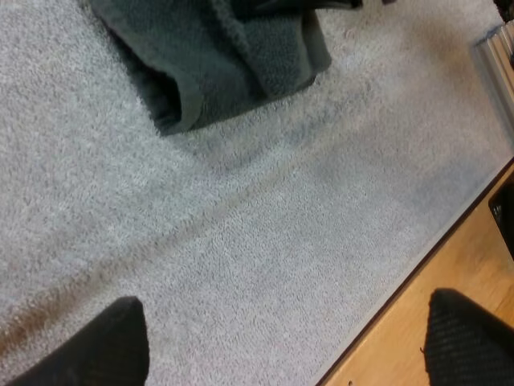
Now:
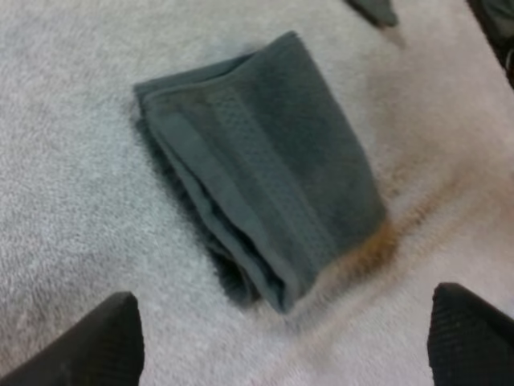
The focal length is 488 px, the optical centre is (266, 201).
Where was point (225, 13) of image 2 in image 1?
out of view
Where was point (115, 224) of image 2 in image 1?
[39, 59]
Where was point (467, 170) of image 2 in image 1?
[421, 36]
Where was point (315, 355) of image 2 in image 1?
[256, 200]
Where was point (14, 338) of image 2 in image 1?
out of view
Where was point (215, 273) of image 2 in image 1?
[150, 116]
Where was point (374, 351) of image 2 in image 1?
[317, 201]
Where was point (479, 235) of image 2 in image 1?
[430, 100]
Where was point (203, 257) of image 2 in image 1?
[137, 100]
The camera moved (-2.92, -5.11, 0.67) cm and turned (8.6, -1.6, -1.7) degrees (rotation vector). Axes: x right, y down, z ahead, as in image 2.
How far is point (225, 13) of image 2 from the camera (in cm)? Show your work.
In image 1: out of view, so can't triangulate
Estimated depth ≈ 35.4 cm
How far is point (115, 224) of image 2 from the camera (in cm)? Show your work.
In image 1: (39, 59)
Lens distortion: small
Without the rotation = (39, 59) rotated by (-8.6, 1.6, 1.7) degrees = (65, 131)
Disparity in y = 131 - 224 = -93 px
Pixels from centre = 131 - 201 = -70 px
Depth = (focal length * move down - pixels from centre * move ahead) / disparity = (488 * (-5.11) - (-70) * 0.67) / (-93) = (-2493.68 - (-46.9)) / (-93) = -2446.78 / (-93) = 26.3 cm
